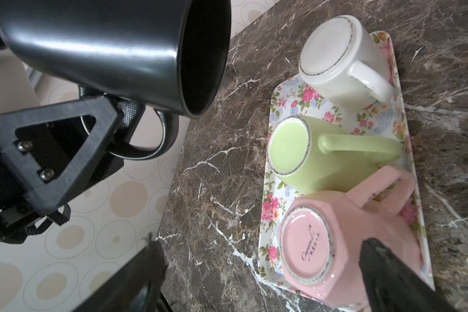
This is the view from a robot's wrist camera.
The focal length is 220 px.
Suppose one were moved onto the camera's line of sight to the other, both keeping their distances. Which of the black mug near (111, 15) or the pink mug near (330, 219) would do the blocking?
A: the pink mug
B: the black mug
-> B
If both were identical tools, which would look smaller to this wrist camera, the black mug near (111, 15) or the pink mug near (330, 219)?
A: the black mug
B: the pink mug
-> B
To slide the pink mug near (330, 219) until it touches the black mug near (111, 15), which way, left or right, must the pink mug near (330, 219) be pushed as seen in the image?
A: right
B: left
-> B
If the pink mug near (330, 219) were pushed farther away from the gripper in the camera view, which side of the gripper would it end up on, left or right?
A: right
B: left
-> A
